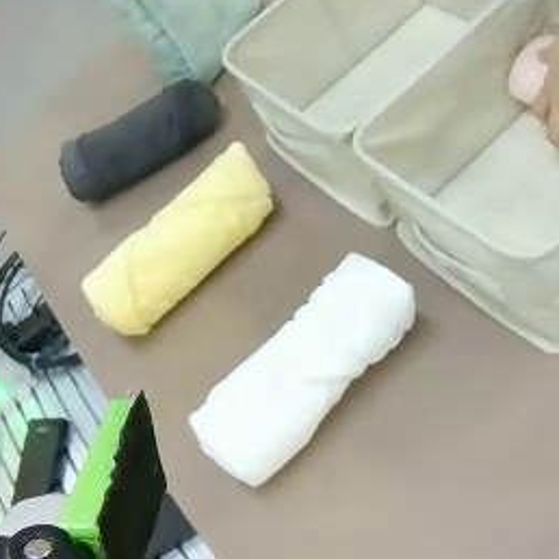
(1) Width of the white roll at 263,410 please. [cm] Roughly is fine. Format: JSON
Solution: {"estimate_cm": 7}
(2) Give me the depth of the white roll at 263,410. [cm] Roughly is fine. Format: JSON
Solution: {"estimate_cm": 62}
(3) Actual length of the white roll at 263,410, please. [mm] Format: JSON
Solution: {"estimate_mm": 213}
